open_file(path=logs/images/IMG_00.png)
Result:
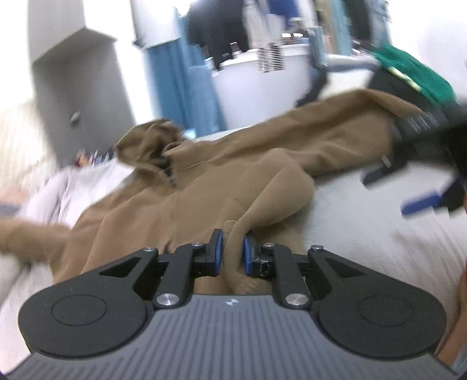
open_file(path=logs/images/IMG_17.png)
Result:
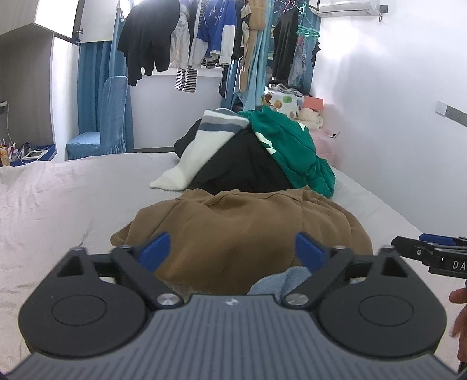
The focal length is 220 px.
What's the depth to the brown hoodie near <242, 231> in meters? 0.35
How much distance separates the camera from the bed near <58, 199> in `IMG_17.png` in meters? 0.60
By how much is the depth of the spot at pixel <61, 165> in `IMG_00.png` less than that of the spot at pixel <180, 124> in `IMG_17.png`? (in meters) 1.46
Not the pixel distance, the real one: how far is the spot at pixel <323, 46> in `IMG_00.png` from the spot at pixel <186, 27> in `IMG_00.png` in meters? 1.30
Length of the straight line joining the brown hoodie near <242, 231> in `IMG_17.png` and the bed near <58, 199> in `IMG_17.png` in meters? 0.69
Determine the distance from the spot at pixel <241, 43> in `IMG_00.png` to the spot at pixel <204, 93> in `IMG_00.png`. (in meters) 0.50
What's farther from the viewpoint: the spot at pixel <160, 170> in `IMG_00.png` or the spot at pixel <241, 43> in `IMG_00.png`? spot at pixel <241, 43> in `IMG_00.png`
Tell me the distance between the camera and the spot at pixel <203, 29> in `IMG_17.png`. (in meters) 1.53
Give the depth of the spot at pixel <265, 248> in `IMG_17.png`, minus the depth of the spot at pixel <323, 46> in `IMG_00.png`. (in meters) -1.10
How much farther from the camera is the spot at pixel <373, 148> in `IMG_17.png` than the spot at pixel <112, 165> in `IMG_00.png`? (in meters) 0.86
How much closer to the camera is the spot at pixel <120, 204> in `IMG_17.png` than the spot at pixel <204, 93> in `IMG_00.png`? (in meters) 1.01
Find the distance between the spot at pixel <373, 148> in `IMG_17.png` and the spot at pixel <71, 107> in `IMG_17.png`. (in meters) 2.92
